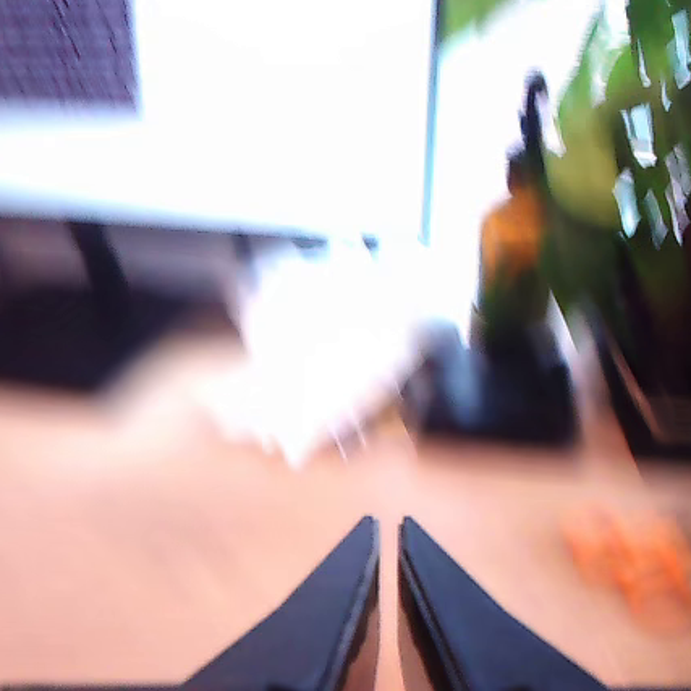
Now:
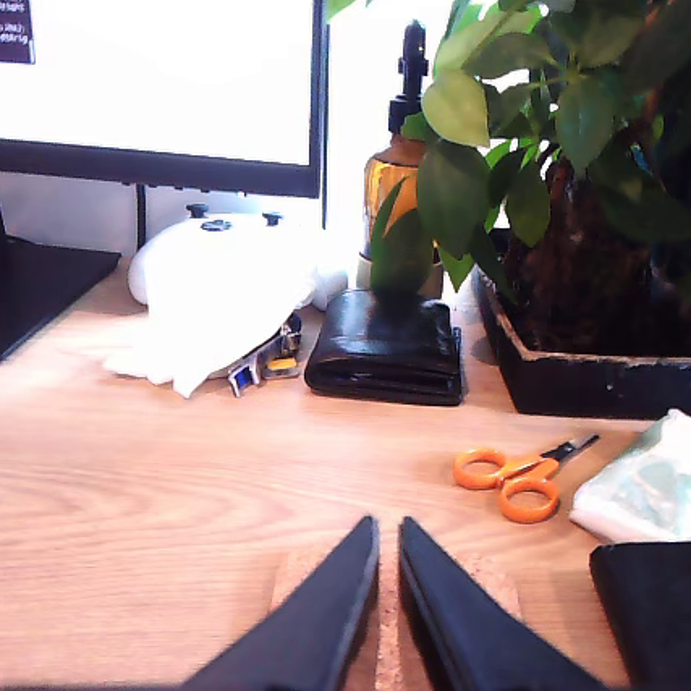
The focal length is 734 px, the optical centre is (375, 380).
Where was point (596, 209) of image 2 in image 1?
out of view
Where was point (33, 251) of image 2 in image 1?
[149, 299]
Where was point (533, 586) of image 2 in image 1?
out of view
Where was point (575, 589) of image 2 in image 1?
out of view
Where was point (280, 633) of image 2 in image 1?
on the gripper
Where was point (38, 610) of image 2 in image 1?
out of view
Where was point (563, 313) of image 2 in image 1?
out of view
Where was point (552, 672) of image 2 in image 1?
on the gripper
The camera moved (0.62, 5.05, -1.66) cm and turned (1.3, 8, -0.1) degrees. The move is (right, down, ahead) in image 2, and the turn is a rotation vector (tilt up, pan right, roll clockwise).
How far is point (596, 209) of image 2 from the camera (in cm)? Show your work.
In image 1: out of view, so can't triangulate
Depth ≈ 45.0 cm
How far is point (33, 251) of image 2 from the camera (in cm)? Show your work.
In image 1: (149, 299)
Lens distortion: small
With the camera's turn undone = (149, 299) rotated by (-1.3, -8, 0.1) degrees = (32, 311)
Disparity in y = 311 - 251 = 60 px
Pixels from centre = 311 - 380 = -69 px
Depth = (focal length × move down - pixels from centre × move ahead) / disparity = (734 × 5.05 - (-69) × (-1.66)) / 60 = (3706.7 - 114.54) / 60 = 3592.16 / 60 = 59.9 cm
